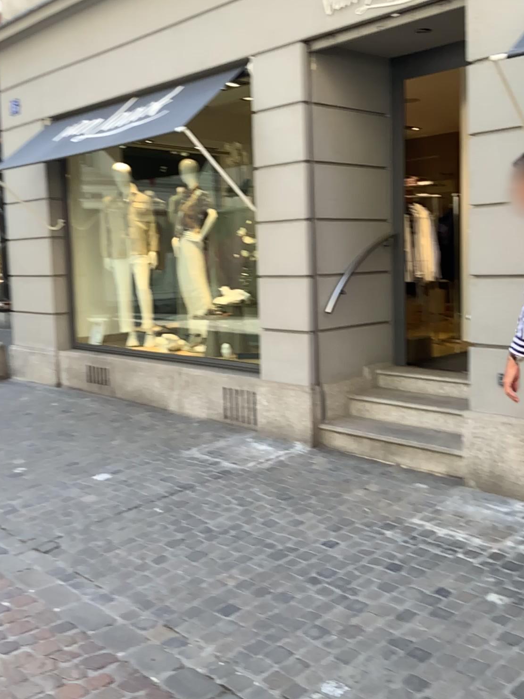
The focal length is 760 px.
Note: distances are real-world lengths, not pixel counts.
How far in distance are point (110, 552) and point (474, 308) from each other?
2432 mm

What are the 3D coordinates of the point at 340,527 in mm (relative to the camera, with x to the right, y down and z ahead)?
(413, 935, 4001)

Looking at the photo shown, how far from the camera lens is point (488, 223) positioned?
4258 mm

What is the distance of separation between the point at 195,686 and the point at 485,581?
1.38 metres

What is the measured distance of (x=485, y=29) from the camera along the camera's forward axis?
413cm

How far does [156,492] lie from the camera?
466 cm

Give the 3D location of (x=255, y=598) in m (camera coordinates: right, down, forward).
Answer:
(-0.03, 1.07, 3.30)

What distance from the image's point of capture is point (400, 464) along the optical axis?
16.2 ft

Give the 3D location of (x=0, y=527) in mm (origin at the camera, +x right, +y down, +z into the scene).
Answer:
(-1416, 965, 4210)

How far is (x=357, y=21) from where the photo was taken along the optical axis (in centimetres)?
482

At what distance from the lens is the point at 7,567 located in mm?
3724

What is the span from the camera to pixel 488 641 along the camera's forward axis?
287 cm

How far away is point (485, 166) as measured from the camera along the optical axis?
422cm

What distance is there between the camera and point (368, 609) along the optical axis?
3.16 meters
